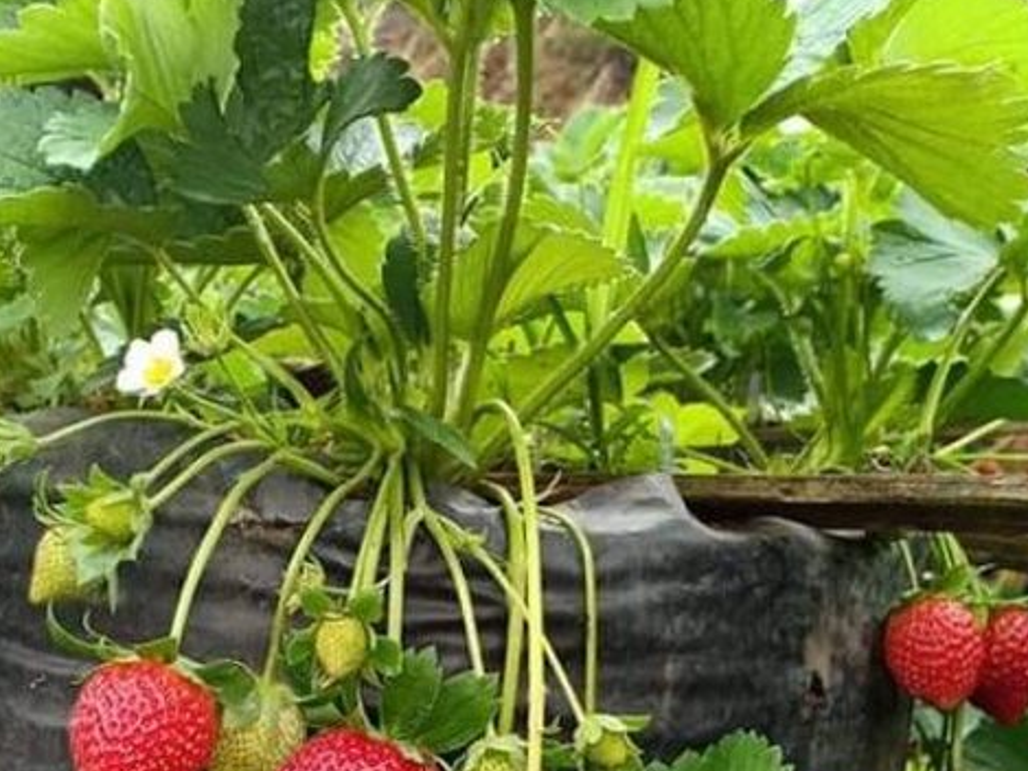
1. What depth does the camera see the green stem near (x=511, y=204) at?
591mm.
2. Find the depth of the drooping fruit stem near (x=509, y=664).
581mm.
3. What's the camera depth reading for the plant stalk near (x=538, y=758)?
544mm.
